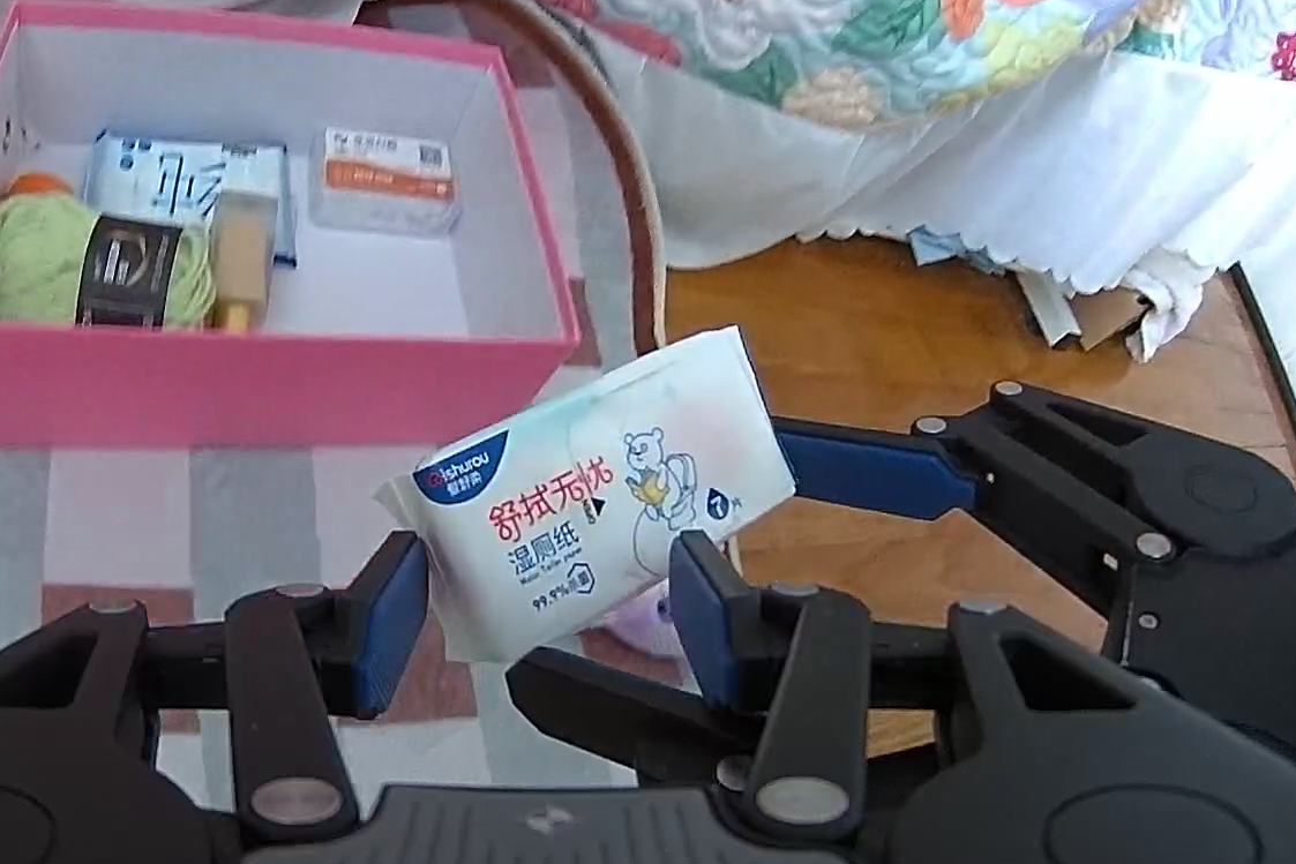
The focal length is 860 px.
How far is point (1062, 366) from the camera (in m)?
0.83
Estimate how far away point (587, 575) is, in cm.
15.3
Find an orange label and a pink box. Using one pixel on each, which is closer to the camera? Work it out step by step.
Orange label: at (339, 172), depth ≈ 48.3 cm
Pink box: at (384, 339), depth ≈ 35.0 cm
Comparison: 35.0 < 48.3
Closer to the camera: pink box
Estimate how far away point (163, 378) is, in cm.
33.6
